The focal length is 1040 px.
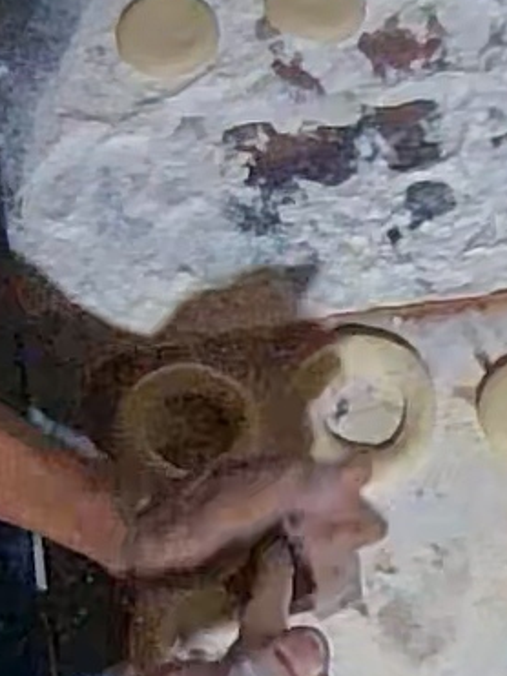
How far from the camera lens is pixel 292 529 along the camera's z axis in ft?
1.38

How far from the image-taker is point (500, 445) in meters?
0.55

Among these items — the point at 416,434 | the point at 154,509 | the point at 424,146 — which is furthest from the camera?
the point at 424,146

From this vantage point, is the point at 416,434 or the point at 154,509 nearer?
the point at 154,509

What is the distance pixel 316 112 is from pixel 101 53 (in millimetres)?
136

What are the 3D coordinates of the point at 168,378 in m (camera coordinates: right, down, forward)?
(-0.046, 0.021, 0.558)

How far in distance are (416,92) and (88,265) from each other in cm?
22.0

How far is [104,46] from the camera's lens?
0.62m

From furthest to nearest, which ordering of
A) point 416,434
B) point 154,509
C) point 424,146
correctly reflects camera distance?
1. point 424,146
2. point 416,434
3. point 154,509

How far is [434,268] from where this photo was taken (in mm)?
589

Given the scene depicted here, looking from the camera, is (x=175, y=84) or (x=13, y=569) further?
(x=175, y=84)

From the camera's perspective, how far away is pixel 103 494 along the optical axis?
0.44 meters

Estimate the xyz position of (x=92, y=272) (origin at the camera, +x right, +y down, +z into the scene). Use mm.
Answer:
(-92, -38, 586)

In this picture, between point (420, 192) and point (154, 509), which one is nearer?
point (154, 509)

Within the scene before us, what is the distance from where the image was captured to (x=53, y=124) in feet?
2.00

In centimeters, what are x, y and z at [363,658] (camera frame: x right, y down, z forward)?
(5.4, 15.8, 52.3)

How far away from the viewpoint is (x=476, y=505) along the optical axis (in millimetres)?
546

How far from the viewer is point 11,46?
62.0cm

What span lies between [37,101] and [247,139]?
0.421ft

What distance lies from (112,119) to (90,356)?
145mm

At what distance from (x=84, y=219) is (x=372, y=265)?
167 mm

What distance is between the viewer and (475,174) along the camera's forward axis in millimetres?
608

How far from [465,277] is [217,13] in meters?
0.22
